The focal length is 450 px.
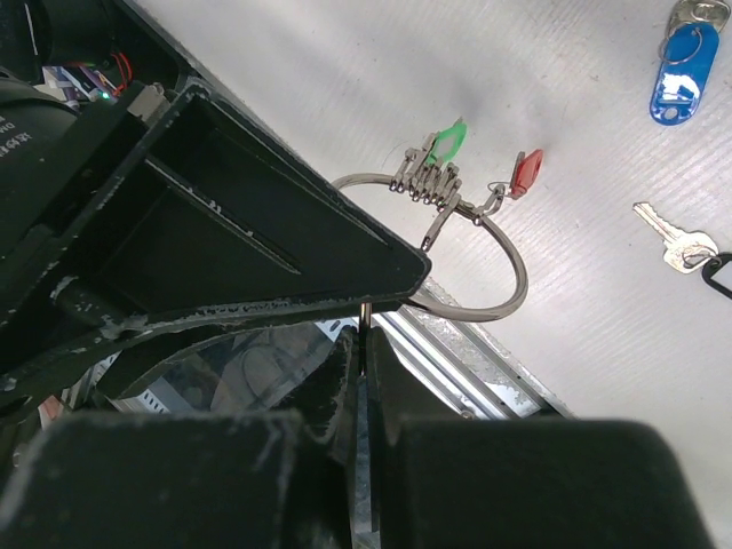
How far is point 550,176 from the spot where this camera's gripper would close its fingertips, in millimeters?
196

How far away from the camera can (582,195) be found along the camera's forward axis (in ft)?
0.914

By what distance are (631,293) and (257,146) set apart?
26.3 centimetres

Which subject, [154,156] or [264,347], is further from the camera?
[264,347]

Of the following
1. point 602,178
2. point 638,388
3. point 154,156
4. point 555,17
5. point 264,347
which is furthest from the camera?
point 264,347

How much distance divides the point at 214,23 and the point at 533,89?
250 mm

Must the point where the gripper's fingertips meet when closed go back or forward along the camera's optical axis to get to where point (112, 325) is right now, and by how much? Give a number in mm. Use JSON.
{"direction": "back", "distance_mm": 35}

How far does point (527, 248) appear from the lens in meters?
0.308

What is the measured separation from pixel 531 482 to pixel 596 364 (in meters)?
0.330

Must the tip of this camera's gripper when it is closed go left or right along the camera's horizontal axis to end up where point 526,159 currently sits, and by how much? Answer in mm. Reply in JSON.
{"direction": "right", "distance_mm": 100}

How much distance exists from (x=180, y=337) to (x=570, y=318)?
0.261 meters

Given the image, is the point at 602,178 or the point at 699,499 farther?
the point at 699,499

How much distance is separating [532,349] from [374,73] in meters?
0.232

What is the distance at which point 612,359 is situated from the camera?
31.2cm

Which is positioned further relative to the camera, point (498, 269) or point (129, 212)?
point (498, 269)

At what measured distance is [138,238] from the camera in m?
0.125

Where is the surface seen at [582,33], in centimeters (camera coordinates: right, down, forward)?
(12.0, -13.6, 24.5)

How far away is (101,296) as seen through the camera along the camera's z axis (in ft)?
0.382

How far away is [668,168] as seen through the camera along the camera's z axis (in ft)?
0.829

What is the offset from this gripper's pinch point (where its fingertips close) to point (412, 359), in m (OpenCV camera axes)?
(0.041, 0.055, 0.248)

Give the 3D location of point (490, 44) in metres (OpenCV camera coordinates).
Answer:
(0.074, -0.142, 0.268)

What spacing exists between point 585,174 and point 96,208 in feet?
0.865

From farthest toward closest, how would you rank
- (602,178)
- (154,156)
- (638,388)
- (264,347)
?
1. (264,347)
2. (638,388)
3. (602,178)
4. (154,156)

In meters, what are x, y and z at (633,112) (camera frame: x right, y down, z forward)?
(0.150, -0.094, 0.250)

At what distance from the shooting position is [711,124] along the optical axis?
23.6cm

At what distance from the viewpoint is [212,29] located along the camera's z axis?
35.0cm

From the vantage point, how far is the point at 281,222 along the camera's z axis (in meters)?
0.134
